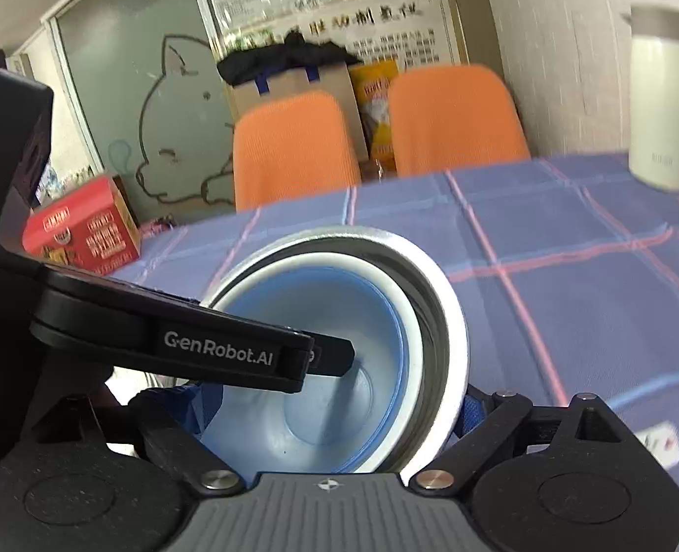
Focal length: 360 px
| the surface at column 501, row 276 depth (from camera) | 29.8 centimetres |
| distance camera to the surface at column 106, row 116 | 143.5 centimetres |
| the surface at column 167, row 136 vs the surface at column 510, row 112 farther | The surface at column 167, row 136 |
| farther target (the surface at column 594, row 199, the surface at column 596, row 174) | The surface at column 596, row 174 |
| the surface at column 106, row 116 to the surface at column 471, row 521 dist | 200.1 centimetres |
